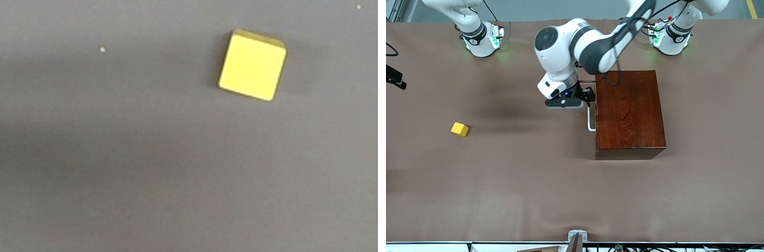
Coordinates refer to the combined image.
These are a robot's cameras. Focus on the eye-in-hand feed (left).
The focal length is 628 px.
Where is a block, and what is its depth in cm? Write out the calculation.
Position in the image: (251, 66)
Edge pixels: (244, 96), (260, 35)
Size in the image = sqrt((260 - 244)^2 + (96 - 35)^2) = 63 px
Real size: about 5.7 cm
Depth = focal length * real size / size in the image = 628 * 5.7 / 63 = 56.8 cm
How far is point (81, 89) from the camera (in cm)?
61.5
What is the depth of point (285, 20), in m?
0.60
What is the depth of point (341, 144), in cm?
61.7
